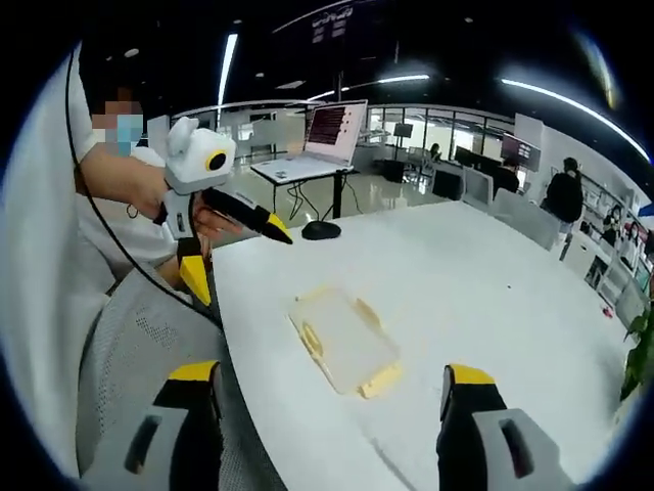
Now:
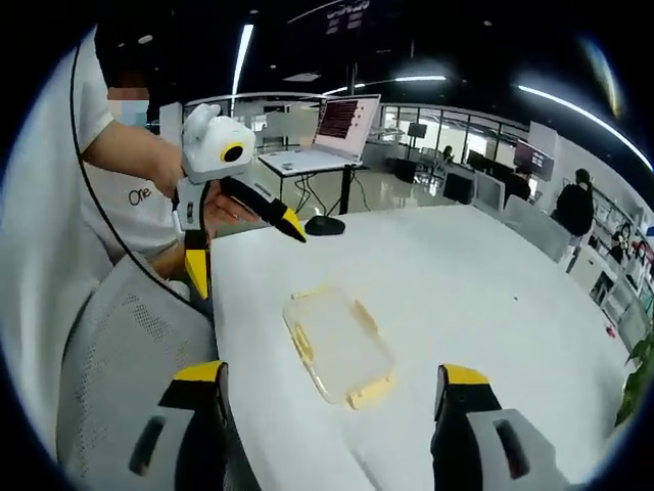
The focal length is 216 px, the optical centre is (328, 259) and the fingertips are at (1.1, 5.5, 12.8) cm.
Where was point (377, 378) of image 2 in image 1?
[384, 367]
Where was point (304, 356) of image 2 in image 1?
[313, 353]
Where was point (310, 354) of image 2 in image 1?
[320, 350]
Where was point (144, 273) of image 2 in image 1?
[154, 285]
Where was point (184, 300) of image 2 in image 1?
[194, 308]
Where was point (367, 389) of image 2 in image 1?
[376, 378]
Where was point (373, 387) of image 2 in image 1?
[381, 375]
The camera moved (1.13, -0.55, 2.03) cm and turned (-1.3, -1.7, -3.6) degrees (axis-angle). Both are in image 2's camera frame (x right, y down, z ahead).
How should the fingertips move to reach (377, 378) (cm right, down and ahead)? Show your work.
Same point in image 1: (384, 367)
Lens distortion: too large to triangulate
Depth by eye: about 23.9 cm
Right of the camera: about 6.3 cm
Down from the camera: about 15.0 cm
Offset = (right, down, depth) - fingertips = (6.3, 15.0, 23.9) - (1.1, 5.5, 12.8) = (5.2, 9.5, 11.1) cm
If I closed now, would that point be between the fingertips? no
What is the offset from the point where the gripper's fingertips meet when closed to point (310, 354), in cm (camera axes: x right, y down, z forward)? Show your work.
Same point in image 1: (320, 350)
Lens distortion: too large to triangulate
Depth by eye: about 23.9 cm
Right of the camera: about -2.1 cm
Down from the camera: about 11.2 cm
Offset = (right, down, depth) - fingertips = (-2.1, 11.2, 23.9) - (1.1, 5.5, 12.8) = (-3.2, 5.7, 11.1) cm
If I closed now, would that point be between the fingertips? no
